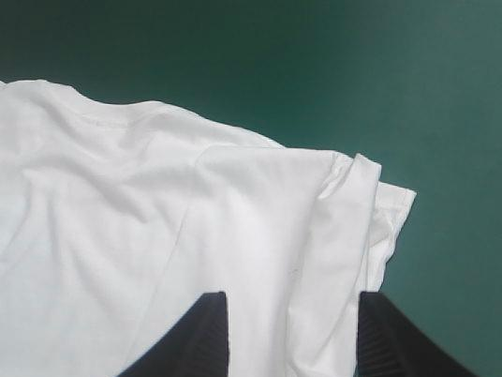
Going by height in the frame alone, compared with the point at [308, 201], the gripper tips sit lower.
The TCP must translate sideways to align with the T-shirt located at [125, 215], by 144 mm to the left.
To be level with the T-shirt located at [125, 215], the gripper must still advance 283 mm.
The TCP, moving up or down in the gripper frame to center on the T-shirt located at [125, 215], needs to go 84 mm down.
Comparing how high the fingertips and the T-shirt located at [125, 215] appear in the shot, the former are lower.
